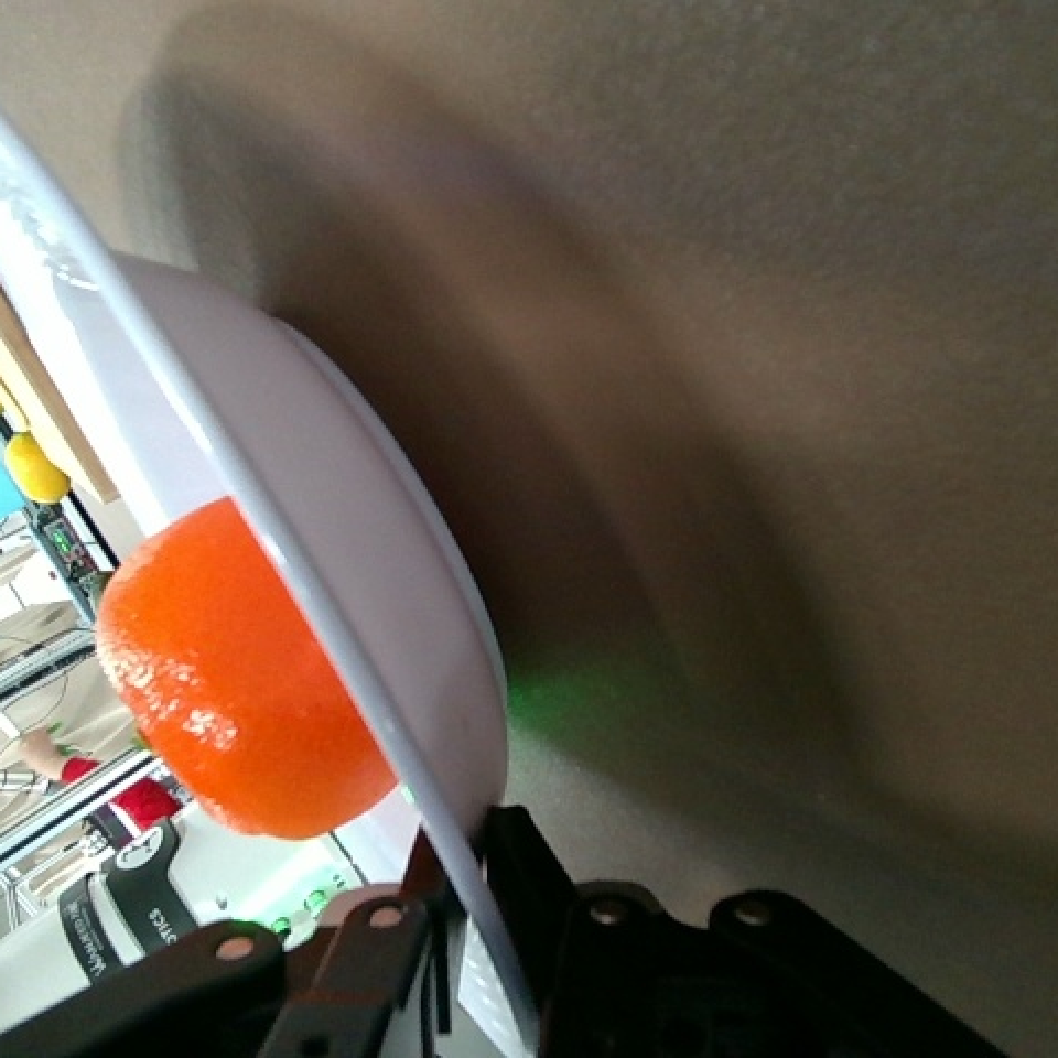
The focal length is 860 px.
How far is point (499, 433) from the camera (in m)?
0.133
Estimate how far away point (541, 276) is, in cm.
10.5
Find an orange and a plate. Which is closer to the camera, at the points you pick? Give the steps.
Orange: pixel (219, 666), depth ≈ 14.6 cm
Plate: pixel (210, 402), depth ≈ 9.8 cm
Comparison: 9.8 < 14.6
Closer to the camera: plate
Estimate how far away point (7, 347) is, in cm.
55.1
